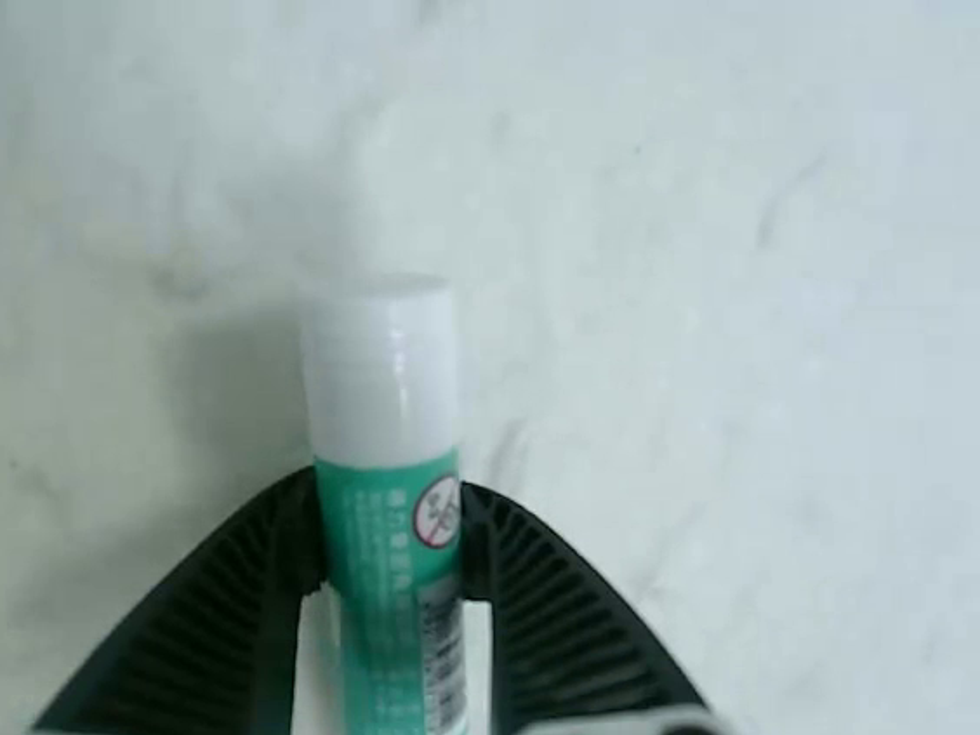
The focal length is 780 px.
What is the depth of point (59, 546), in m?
0.13
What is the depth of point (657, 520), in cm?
14.9
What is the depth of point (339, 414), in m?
0.12
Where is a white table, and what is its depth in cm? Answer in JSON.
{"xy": [737, 261], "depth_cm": 15.0}
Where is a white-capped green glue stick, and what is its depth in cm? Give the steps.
Position in the image: (384, 572)
Edges: (328, 559), (458, 553)
Size in pixels = √((458 − 328)² + (559 − 553)²) = 130 px
Real size ≈ 2.1 cm
Depth = focal length × real size ÷ size in pixels = 780 × 2.1 ÷ 130 = 12.6 cm
